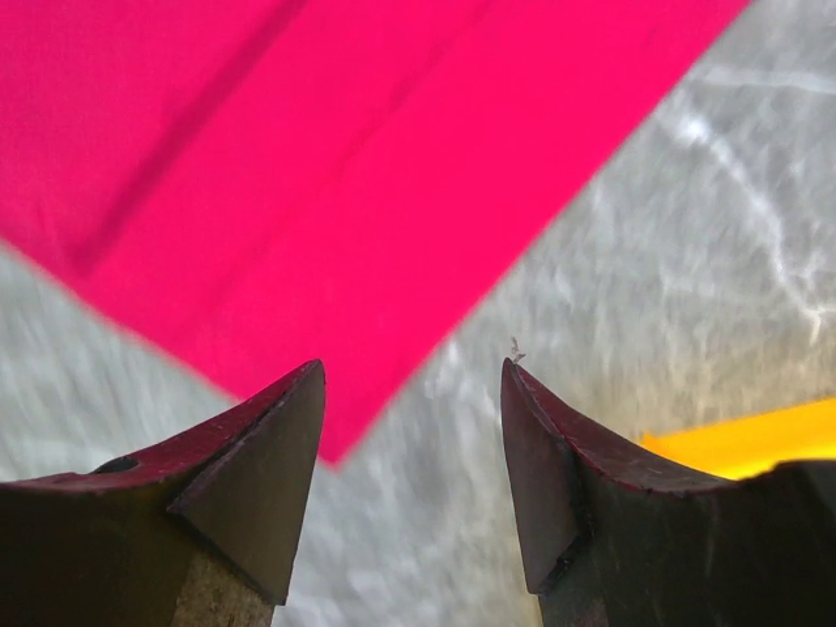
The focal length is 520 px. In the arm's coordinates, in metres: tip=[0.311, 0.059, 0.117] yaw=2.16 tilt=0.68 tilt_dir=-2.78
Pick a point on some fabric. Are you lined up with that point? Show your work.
Fabric: at (274, 186)
Going straight down, the gripper lands at: (381, 303)
Gap right in the picture ~ -0.047 m
Gap up in the picture ~ 0.056 m
Picture right, in the arm's axes = (cos(yaw), sin(yaw)) = (cos(2.16), sin(2.16)) = (-0.556, 0.831)
Picture up, in the arm's axes = (-sin(yaw), cos(yaw)) = (-0.831, -0.556)
Move = gap right * picture right + gap up * picture up = -0.047 * (-0.556, 0.831) + 0.056 * (-0.831, -0.556) = (-0.020, -0.070) m
Target = tip + move = (0.311, 0.059) + (-0.020, -0.070) = (0.291, -0.011) m
Length of the move = sqrt((-0.020)**2 + (-0.070)**2) = 0.073 m
Lined up (within 0.02 m)? 0.073 >= 0.02, so no
